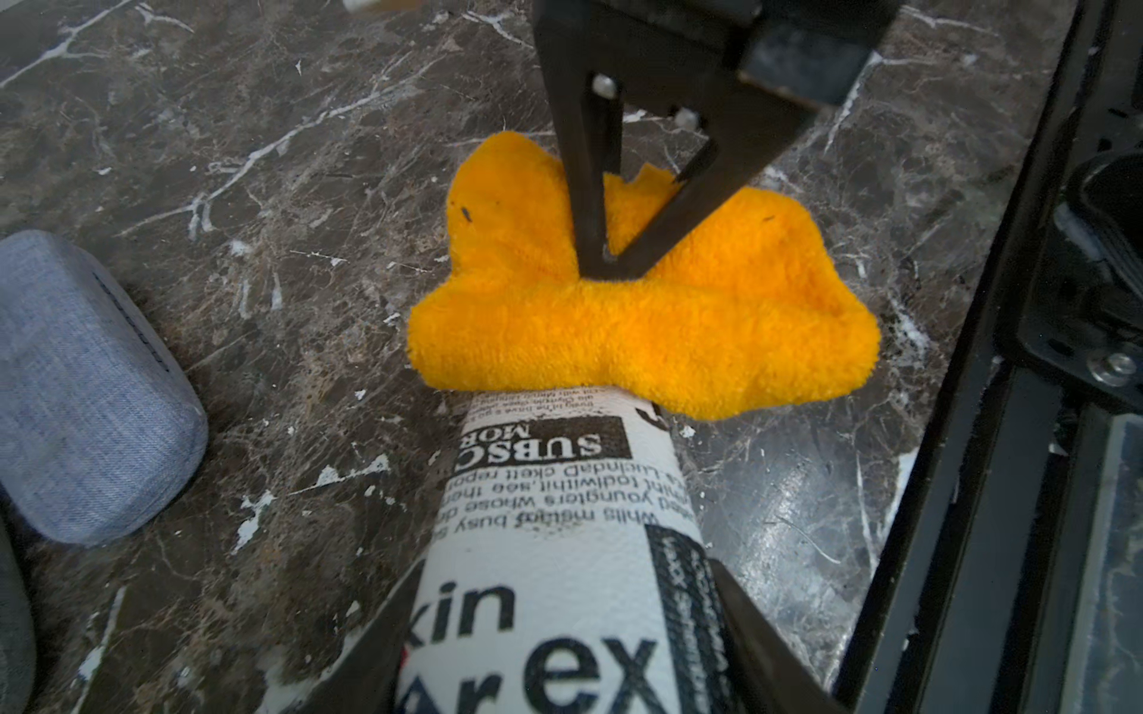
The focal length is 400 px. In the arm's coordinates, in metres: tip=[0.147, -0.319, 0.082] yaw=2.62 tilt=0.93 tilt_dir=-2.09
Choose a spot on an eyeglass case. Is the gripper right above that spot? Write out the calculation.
Eyeglass case: pixel (558, 495)
Where the gripper would land: (567, 582)
Offset right in the picture ≈ -0.002 m
Offset up in the picture ≈ 0.015 m
Picture right, in the arm's axes = (cos(yaw), sin(yaw)) = (cos(2.62), sin(2.62)) = (-0.867, 0.498)
Picture up, in the arm's axes = (-sin(yaw), cos(yaw)) = (-0.498, -0.867)
Move = offset right · picture right + offset up · picture up = -0.002 · (-0.867, 0.498) + 0.015 · (-0.498, -0.867) = (-0.006, -0.014) m
New position = tip + move = (0.147, -0.319) + (-0.006, -0.014) = (0.141, -0.333) m
Distance to move = √((-0.006)² + (-0.014)²) = 0.015 m
Lined up (within 0.02 m)? 0.015 < 0.02, so yes
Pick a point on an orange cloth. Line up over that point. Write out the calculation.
Orange cloth: pixel (650, 334)
Where the gripper would land: (567, 582)
Offset right in the picture ≈ 0.023 m
Offset up in the picture ≈ 0.056 m
Picture right, in the arm's axes = (cos(yaw), sin(yaw)) = (cos(2.62), sin(2.62)) = (-0.867, 0.498)
Picture up, in the arm's axes = (-sin(yaw), cos(yaw)) = (-0.498, -0.867)
Move = offset right · picture right + offset up · picture up = 0.023 · (-0.867, 0.498) + 0.056 · (-0.498, -0.867) = (-0.048, -0.037) m
New position = tip + move = (0.147, -0.319) + (-0.048, -0.037) = (0.099, -0.356) m
Distance to move = √((-0.048)² + (-0.037)²) = 0.061 m
Lined up before the move (within 0.02 m)? 0.061 ≥ 0.02, so no
